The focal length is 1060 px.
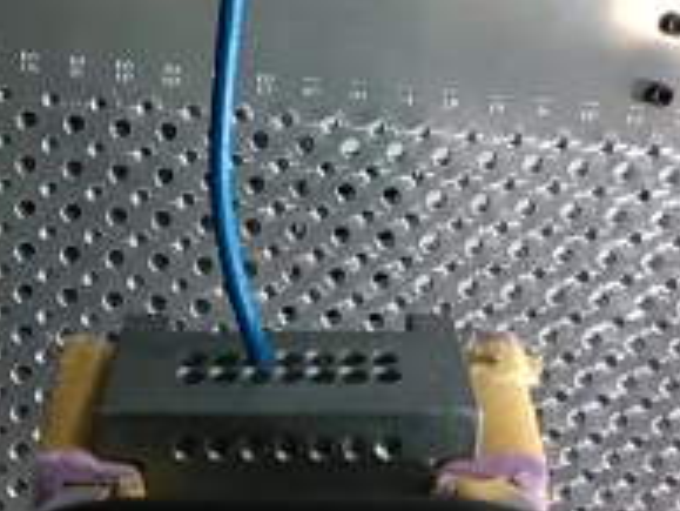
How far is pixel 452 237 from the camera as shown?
47.5cm

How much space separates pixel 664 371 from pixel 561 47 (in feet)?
0.53

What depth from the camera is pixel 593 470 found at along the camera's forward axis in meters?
0.52

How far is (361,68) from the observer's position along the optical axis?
1.466 feet

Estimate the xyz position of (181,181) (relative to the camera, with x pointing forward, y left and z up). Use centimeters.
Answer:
(45.8, 6.9, 3.2)

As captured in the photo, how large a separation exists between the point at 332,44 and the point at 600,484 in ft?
0.82

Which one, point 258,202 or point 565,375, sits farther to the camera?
point 565,375

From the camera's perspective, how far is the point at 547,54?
45.0 centimetres

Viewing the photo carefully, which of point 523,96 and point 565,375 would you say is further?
point 565,375

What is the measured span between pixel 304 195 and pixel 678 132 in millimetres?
163

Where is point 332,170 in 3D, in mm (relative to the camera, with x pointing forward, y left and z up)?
(461, 3, 37)

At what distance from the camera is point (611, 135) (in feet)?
1.52

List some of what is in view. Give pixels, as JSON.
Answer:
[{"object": "connector", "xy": [276, 403]}, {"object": "blue cable", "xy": [223, 125]}]

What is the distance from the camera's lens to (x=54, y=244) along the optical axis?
46.4cm

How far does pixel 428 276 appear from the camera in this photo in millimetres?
482

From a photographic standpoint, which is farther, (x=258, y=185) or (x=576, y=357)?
(x=576, y=357)

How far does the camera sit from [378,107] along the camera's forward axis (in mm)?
453

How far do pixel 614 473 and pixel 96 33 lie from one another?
316mm
